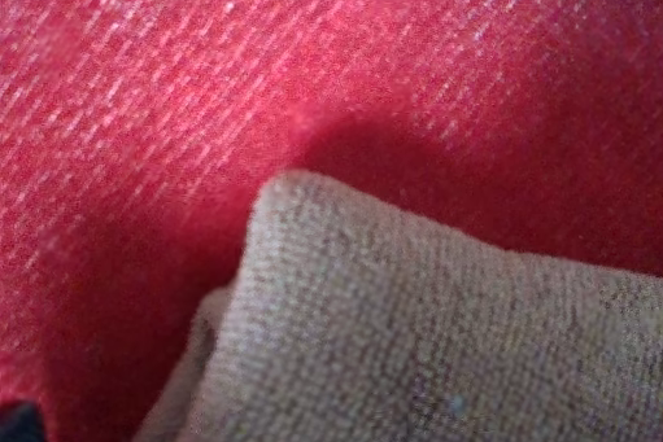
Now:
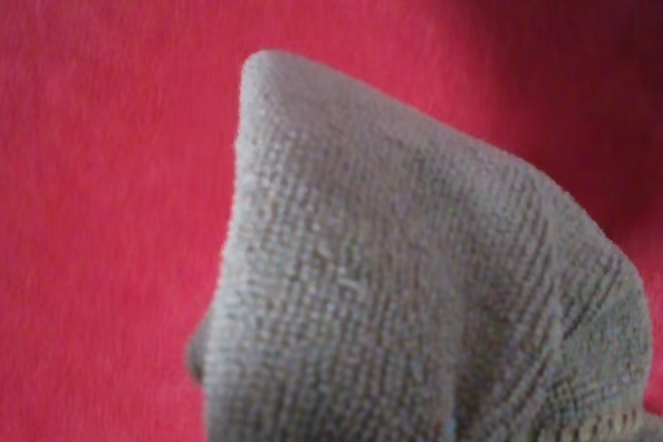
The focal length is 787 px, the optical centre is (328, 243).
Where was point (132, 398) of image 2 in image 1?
out of view
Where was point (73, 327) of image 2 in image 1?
out of view
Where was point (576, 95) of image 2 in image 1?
out of view
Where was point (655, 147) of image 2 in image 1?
out of view
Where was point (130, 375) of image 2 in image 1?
out of view
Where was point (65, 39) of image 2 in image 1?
out of view
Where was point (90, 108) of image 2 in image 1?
out of view
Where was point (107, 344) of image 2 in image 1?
out of view
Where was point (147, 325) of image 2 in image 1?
out of view
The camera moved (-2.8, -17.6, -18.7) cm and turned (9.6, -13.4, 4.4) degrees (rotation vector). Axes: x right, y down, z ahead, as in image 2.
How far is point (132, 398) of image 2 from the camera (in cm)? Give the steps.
Same point in image 1: out of view, so can't triangulate
Depth ≈ 30.5 cm
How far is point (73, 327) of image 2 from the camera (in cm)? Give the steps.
Same point in image 1: out of view, so can't triangulate
Depth ≈ 30.4 cm
